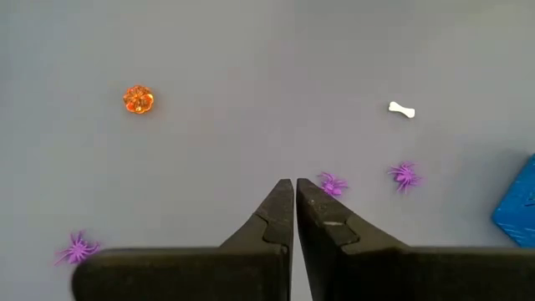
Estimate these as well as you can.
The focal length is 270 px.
> Would nudging the white bone rightward in the camera's view give it more room from the orange pumpkin?
A) yes B) no
A) yes
> Looking at this photo, which side of the orange pumpkin holds the white bone, right or left?
A) right B) left
A) right
